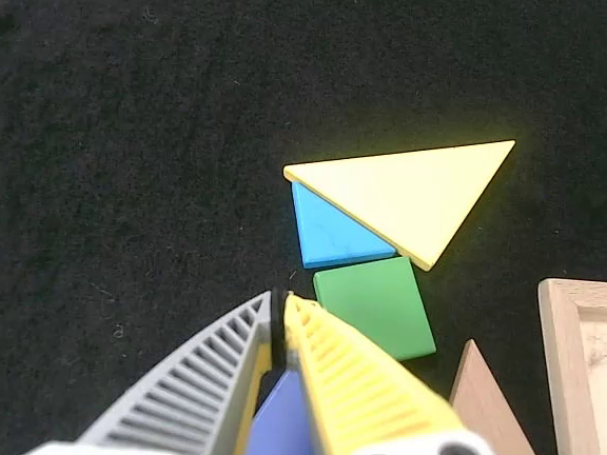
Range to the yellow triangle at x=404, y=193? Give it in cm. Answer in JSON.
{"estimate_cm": 18.6}
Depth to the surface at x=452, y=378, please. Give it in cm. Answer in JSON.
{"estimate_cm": 16.7}
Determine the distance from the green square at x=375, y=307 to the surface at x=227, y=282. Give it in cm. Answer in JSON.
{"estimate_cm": 5.5}
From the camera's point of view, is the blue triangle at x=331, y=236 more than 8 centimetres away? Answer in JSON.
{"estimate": true}
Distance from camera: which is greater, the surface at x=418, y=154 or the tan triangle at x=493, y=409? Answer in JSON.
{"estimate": "surface at x=418, y=154"}
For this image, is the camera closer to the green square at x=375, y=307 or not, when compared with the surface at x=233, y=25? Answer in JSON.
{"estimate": true}
